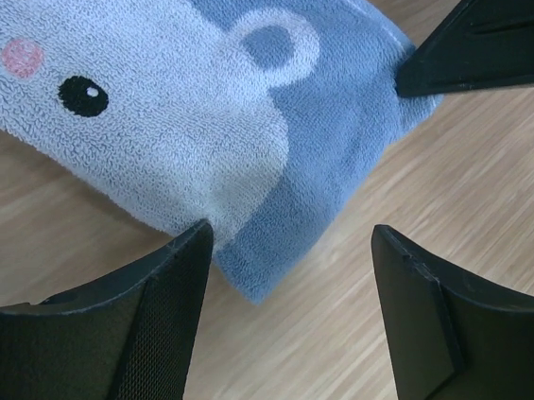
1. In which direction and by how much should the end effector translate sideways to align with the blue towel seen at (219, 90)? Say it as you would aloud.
left three centimetres
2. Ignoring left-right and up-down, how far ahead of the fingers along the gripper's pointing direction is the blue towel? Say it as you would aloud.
four centimetres
